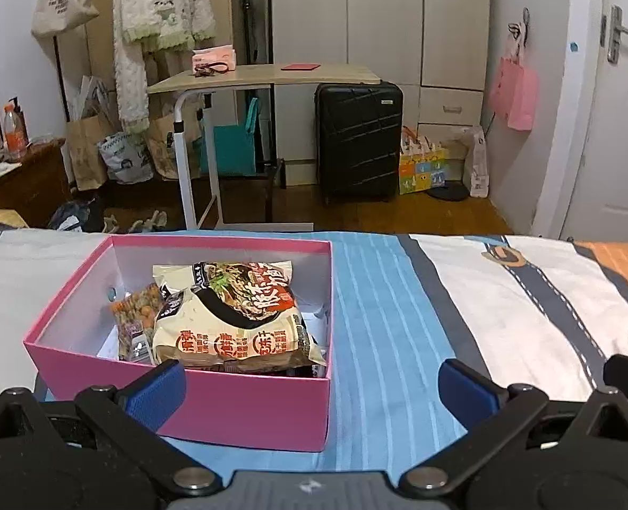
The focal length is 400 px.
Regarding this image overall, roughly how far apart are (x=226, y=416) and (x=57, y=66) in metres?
1.851

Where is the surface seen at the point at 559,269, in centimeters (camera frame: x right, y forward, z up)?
(40.4, 56.6, -2.0)

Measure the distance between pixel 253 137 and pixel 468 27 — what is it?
1134 mm

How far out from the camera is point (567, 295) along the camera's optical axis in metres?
0.506

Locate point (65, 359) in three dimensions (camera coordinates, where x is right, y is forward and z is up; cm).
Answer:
(-21.7, 28.9, -9.0)

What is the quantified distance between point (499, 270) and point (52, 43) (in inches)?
76.01

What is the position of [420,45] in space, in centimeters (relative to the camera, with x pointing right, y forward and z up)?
(48.8, 159.1, 95.7)

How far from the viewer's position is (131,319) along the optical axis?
1.318ft

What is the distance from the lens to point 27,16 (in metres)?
1.116

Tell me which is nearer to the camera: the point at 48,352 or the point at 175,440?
the point at 48,352

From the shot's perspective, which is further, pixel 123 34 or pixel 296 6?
pixel 296 6

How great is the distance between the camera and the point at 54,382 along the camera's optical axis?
0.311m

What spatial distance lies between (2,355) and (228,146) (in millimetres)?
1210

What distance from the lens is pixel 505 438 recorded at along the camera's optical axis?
6.9 centimetres

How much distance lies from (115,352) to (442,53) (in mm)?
1797

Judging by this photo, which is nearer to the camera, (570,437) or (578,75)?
(570,437)

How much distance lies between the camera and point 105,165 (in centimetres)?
156.7

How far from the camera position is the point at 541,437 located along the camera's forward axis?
80mm

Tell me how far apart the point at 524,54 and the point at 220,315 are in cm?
161.2

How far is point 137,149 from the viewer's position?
1.527 m

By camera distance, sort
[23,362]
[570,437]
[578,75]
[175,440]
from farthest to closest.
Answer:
[578,75]
[23,362]
[175,440]
[570,437]

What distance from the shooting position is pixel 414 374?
0.411m

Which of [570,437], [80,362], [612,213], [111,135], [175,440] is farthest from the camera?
[111,135]
